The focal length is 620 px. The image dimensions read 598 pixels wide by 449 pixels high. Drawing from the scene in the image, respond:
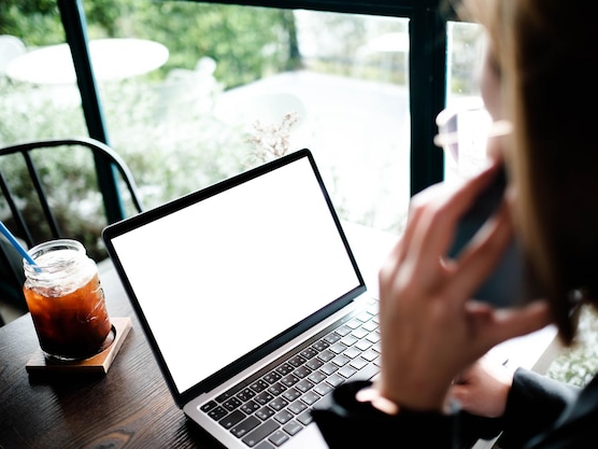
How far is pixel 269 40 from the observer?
2.26 metres

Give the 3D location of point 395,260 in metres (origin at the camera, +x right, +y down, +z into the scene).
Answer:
(0.10, 0.04, 0.63)

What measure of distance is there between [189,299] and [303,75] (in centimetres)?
162

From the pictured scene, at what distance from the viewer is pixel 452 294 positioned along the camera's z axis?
0.57 meters

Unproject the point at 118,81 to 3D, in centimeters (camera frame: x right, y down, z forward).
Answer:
(-69, -55, 239)

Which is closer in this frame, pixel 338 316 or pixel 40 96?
pixel 338 316

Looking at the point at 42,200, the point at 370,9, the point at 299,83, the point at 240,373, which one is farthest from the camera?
the point at 299,83

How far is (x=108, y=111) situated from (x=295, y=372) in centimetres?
172

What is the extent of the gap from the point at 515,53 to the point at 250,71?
6.93 ft

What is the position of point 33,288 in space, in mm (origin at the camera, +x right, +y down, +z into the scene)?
(-400, 96, 947)

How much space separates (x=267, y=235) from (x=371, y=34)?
884mm

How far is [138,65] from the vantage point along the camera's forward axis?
211 cm

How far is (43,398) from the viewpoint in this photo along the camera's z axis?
93 cm

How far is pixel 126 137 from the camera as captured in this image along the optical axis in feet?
8.08

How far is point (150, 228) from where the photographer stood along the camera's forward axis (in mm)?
882

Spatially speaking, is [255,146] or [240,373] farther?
[255,146]

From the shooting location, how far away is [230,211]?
973 millimetres

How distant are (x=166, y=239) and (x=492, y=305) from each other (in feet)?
1.58

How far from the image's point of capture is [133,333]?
3.49ft

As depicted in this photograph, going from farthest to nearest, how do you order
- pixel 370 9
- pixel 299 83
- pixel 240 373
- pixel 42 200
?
1. pixel 299 83
2. pixel 42 200
3. pixel 370 9
4. pixel 240 373

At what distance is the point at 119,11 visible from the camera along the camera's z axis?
235 cm

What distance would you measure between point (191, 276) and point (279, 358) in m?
0.18

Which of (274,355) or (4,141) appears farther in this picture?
(4,141)
